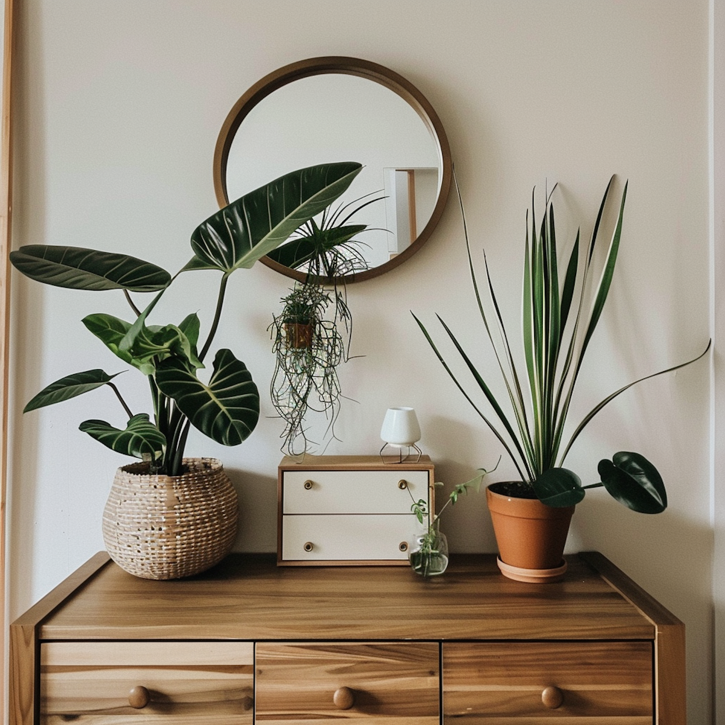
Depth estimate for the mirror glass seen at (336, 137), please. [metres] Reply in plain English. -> That's 1.53 m.
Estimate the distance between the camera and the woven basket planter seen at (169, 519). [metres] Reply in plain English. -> Approximately 1.32 m.
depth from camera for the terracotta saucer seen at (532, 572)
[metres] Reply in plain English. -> Depth: 1.36 m.
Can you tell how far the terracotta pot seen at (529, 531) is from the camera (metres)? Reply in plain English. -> 1.36 m, roughly.
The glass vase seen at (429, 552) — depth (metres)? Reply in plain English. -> Its depth is about 1.38 m.
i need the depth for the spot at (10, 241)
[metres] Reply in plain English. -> Around 1.53 m.
